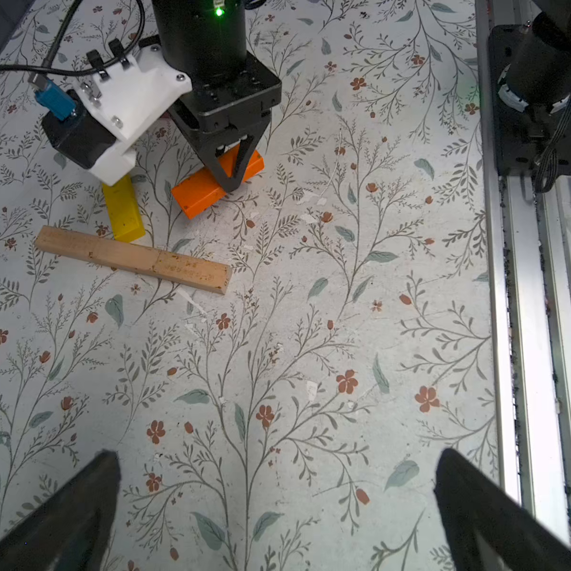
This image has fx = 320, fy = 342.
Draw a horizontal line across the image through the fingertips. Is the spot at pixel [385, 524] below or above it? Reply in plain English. In the image, the spot at pixel [385, 524] is below the fingertips.
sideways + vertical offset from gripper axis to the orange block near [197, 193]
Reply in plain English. The alignment correction needed for the orange block near [197, 193] in the end effector's frame is 73 millimeters left and 23 millimeters up.
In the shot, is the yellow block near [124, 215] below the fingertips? No.
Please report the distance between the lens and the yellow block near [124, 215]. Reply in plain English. The yellow block near [124, 215] has a depth from the camera of 343 millimeters.
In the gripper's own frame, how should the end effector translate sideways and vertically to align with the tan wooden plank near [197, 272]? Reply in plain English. The alignment correction needed for the tan wooden plank near [197, 272] in the tool frame is 74 millimeters left and 42 millimeters down.
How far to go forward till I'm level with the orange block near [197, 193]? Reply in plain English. Ignoring sideways offset, the orange block near [197, 193] is ahead of the fingertips along the tool axis by 242 millimeters.
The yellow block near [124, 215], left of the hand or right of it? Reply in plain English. In the photo, the yellow block near [124, 215] is found to the left of the gripper.
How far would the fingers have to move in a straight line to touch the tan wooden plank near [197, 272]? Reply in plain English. The distance separating the tan wooden plank from the fingertips is 233 millimeters.
